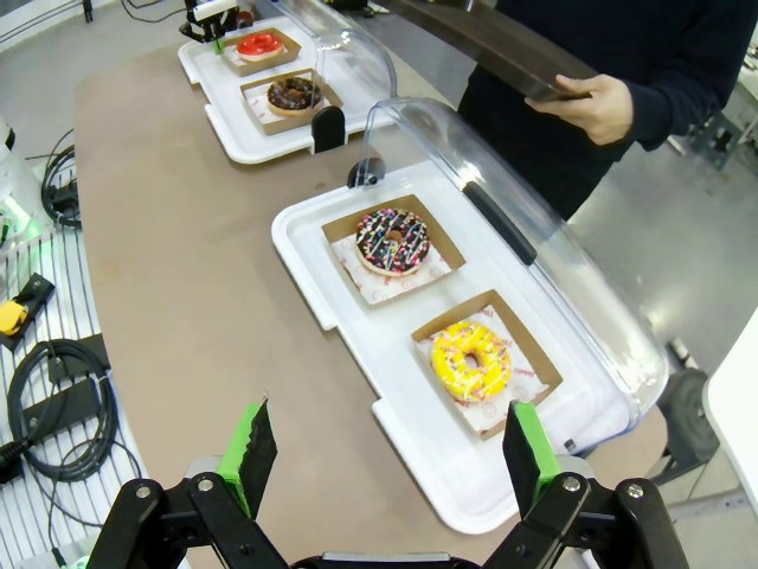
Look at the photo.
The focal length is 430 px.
If the chocolate sprinkle donut at x=293, y=94 drifted to the left in the image and the yellow donut at x=469, y=384 didn't move, would the two get closer horizontally?
a: yes b: no
b: no
To drag a selection box from the center of the yellow donut at x=469, y=384 to the center of the sprinkled donut at x=391, y=237 in top-origin pixel coordinates, would the y displacement be negative or positive?
a: negative b: positive
a: negative
If someone who confuses left with right were asked to point at the object on the right here, which would they point at, the yellow donut at x=469, y=384 or the chocolate sprinkle donut at x=293, y=94?
a: the chocolate sprinkle donut b: the yellow donut
a: the chocolate sprinkle donut
Suppose another picture is butted against this photo's left edge. Is the cardboard box at x=243, y=68 nearer that shared border than the opposite edge?
a: no b: yes
b: yes
Treating the image as a 2D array with row 0 at the bottom, is the yellow donut at x=469, y=384 in a higher-numbered row than the chocolate sprinkle donut at x=293, y=94?
a: no b: yes
a: no
If the two vertical halves of the frame changed places, would the cardboard box at x=243, y=68 be found to the right of the centre line?
a: yes b: no
a: yes
